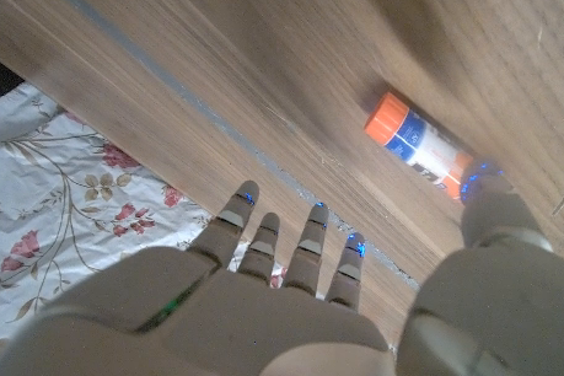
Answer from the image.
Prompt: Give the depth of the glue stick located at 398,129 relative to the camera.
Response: Around 16.7 cm.

